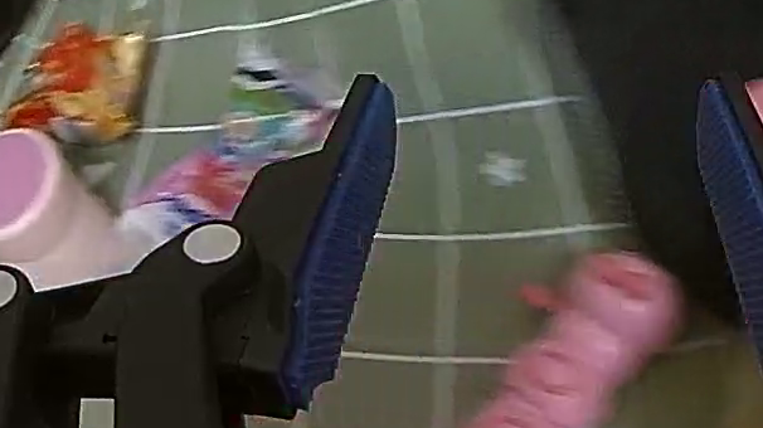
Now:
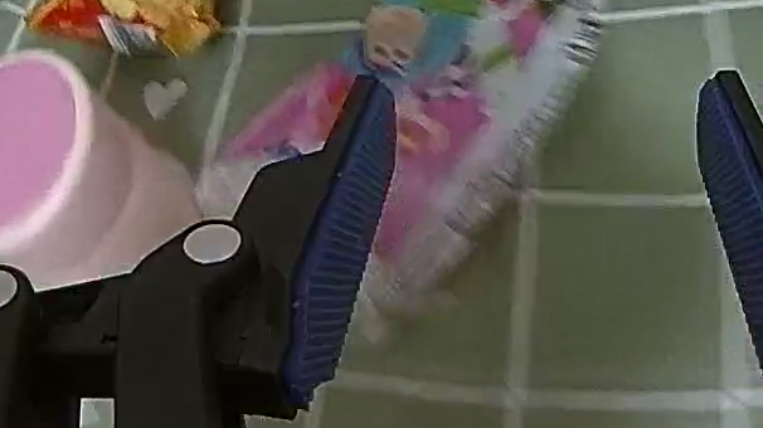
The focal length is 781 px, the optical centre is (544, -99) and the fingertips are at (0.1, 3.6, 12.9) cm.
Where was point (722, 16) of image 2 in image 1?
[447, 121]
